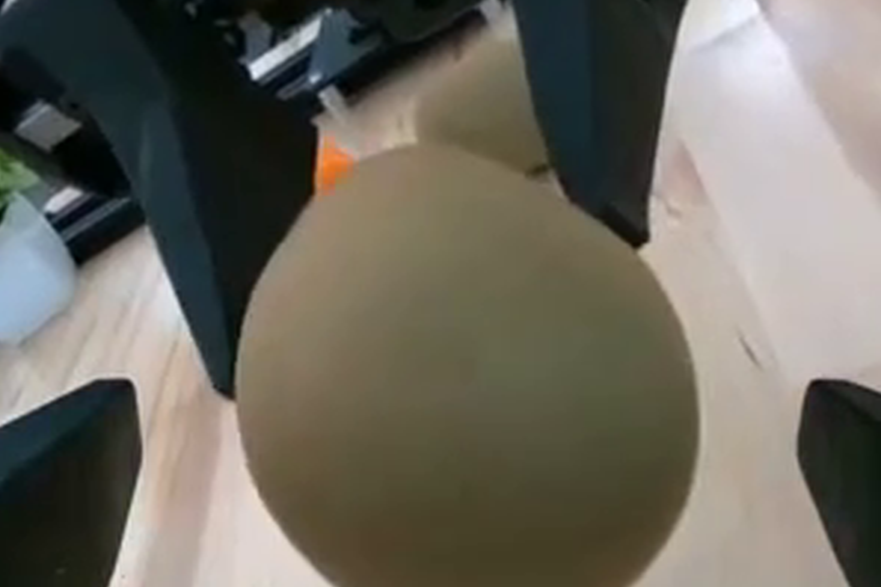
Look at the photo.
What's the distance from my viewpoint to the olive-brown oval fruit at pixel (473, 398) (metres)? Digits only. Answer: 0.088
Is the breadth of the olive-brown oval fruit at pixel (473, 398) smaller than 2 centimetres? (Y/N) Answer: N
